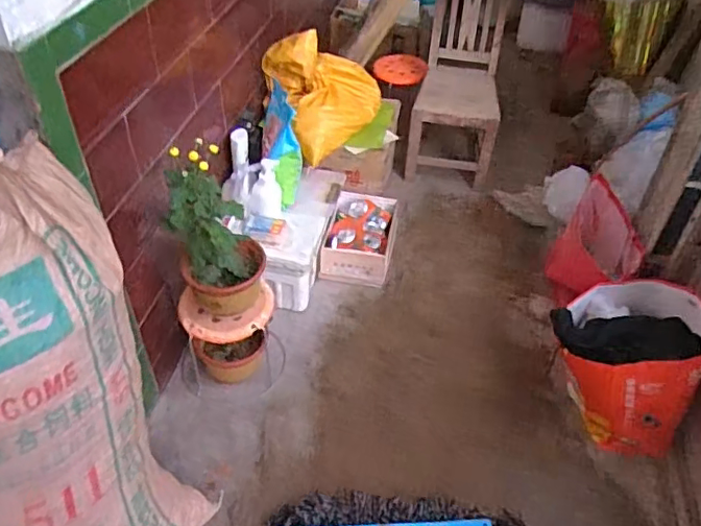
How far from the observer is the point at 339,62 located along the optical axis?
1683mm

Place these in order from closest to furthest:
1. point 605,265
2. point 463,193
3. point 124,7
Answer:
point 124,7
point 605,265
point 463,193

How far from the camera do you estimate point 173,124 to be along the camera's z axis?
1202mm

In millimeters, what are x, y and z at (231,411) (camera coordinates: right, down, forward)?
(-282, 351, 1394)

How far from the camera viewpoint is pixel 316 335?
1.553 metres

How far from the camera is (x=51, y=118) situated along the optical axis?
0.860 meters

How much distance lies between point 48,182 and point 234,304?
57.2cm

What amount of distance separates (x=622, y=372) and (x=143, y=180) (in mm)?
1144

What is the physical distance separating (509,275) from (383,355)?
54.9 centimetres

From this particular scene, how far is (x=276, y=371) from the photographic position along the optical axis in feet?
4.871

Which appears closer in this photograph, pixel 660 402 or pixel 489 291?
pixel 660 402

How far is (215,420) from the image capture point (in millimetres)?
1382

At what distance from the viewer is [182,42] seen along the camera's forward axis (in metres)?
1.179

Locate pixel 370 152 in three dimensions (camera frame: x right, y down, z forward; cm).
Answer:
(5.9, -32.1, 171.9)

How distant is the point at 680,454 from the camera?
1326 mm

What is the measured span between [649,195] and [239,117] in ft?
3.488

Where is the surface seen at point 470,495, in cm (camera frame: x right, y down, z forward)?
(25.5, 49.1, 124.9)

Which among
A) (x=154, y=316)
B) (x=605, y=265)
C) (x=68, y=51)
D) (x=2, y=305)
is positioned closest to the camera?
(x=2, y=305)

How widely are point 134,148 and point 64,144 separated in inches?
7.76

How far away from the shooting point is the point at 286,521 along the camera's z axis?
1.205m

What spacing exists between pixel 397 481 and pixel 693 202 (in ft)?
3.026

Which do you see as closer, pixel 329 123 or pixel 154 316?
pixel 154 316

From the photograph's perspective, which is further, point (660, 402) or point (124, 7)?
point (660, 402)
